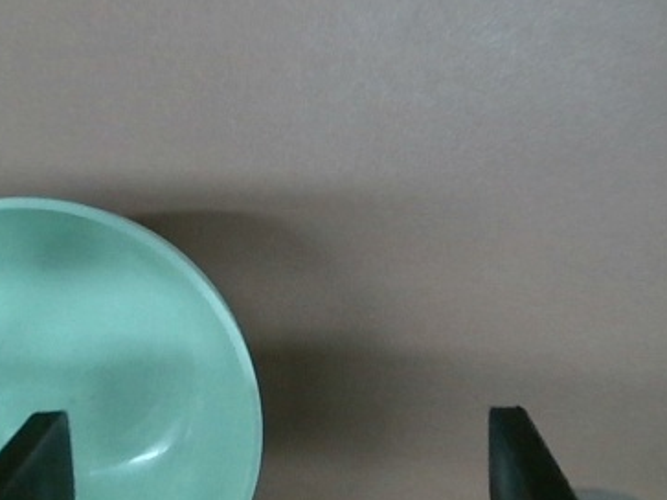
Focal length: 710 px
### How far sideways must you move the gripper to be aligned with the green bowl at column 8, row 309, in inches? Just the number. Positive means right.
-4.0

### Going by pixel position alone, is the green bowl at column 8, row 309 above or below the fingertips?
above

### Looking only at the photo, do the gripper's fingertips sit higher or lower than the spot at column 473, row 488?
higher

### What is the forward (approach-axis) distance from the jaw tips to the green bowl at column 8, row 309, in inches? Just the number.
3.4

